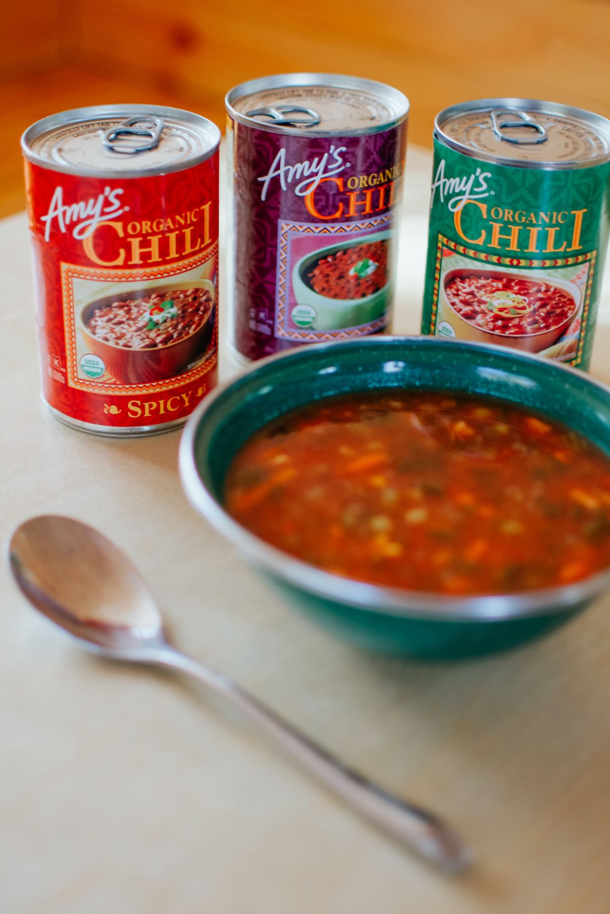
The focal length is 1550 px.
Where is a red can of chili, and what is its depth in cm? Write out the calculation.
Position in the image: (123, 264)
Edge pixels: (121, 105), (129, 434)
Apparent span = √((129 - 121)² + (434 - 105)²) = 329 px
Real span ≈ 11.4 cm
Distance = focal length × real span / apparent span = 1550 × 11.4 / 329 = 53.7 cm
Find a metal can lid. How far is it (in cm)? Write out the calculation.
Position in the image: (120, 140)
Edge pixels: (21, 144), (218, 138)
Apparent span = √((218 - 21)² + (144 - 138)²) = 197 px
Real span ≈ 6.9 cm
Distance = focal length × real span / apparent span = 1550 × 6.9 / 197 = 54.3 cm
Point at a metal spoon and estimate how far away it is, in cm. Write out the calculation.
Position in the image: (137, 636)
Edge pixels: (13, 534), (463, 866)
Apparent span = √((463 - 13)² + (866 - 534)²) = 559 px
Real span ≈ 17.1 cm
Distance = focal length × real span / apparent span = 1550 × 17.1 / 559 = 47.4 cm
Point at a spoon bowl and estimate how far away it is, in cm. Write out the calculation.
Position in the image: (84, 586)
Edge pixels: (18, 527), (157, 646)
Apparent span = √((157 - 18)² + (646 - 527)²) = 183 px
Real span ≈ 5.7 cm
Distance = focal length × real span / apparent span = 1550 × 5.7 / 183 = 48.3 cm
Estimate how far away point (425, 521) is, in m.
0.470
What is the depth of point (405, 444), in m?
0.505
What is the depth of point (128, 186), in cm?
51.3
